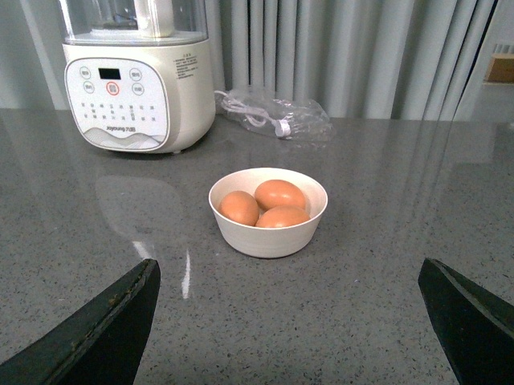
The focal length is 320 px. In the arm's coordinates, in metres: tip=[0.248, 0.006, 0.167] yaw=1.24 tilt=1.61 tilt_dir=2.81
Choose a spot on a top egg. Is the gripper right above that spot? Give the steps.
Top egg: at (280, 193)
Where the gripper would land: below the image
Error right in the image: about 0.015 m
Error up in the image: about 0.224 m
Image right, in the arm's axes = (cos(yaw), sin(yaw)) = (cos(1.24), sin(1.24)) = (0.325, 0.946)
Image up, in the arm's axes = (-sin(yaw), cos(yaw)) = (-0.946, 0.325)
Move = error right * image right + error up * image up = 0.015 * (0.325, 0.946) + 0.224 * (-0.946, 0.325) = (-0.207, 0.087) m
Target = tip + move = (0.248, 0.006) + (-0.207, 0.087) = (0.041, 0.093) m
Distance to move = sqrt((-0.207)^2 + 0.087^2) = 0.225 m
Lined up (within 0.02 m)? 0.225 >= 0.02, so no
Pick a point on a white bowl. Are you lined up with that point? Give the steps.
White bowl: at (269, 240)
Where the gripper would land: below the image
Error right in the image: about 0.001 m
Error up in the image: about 0.155 m
Image right, in the arm's axes = (cos(yaw), sin(yaw)) = (cos(1.24), sin(1.24)) = (0.325, 0.946)
Image up, in the arm's axes = (-sin(yaw), cos(yaw)) = (-0.946, 0.325)
Move = error right * image right + error up * image up = 0.001 * (0.325, 0.946) + 0.155 * (-0.946, 0.325) = (-0.146, 0.051) m
Target = tip + move = (0.248, 0.006) + (-0.146, 0.051) = (0.102, 0.057) m
Distance to move = sqrt((-0.146)^2 + 0.051^2) = 0.155 m
Lined up (within 0.02 m)? 0.155 >= 0.02, so no
